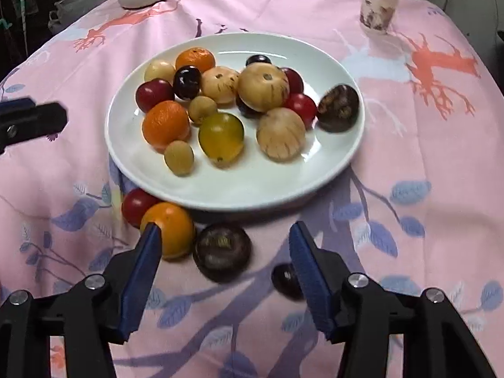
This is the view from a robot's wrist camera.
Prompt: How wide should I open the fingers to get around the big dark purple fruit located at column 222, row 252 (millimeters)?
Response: 42 mm.

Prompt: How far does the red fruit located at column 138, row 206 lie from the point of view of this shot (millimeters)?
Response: 201 mm.

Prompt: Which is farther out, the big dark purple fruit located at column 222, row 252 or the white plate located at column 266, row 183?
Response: The white plate.

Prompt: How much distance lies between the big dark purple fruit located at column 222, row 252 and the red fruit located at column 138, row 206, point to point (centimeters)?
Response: 7.3 cm.

